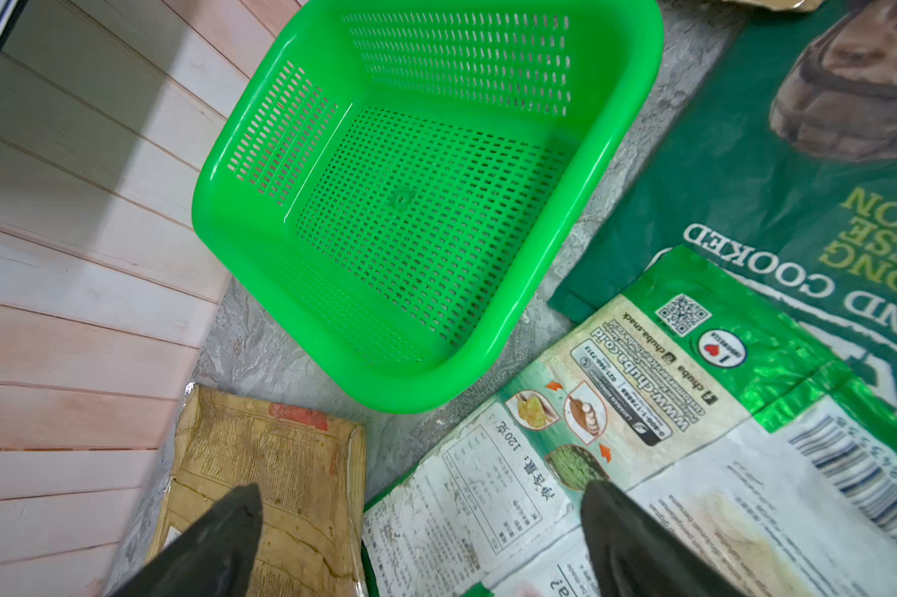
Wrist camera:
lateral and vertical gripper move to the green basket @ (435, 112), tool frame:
Right 0.5 inches / up 3.3 inches
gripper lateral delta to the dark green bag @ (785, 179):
Right 7.9 inches
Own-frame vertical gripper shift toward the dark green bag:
Up
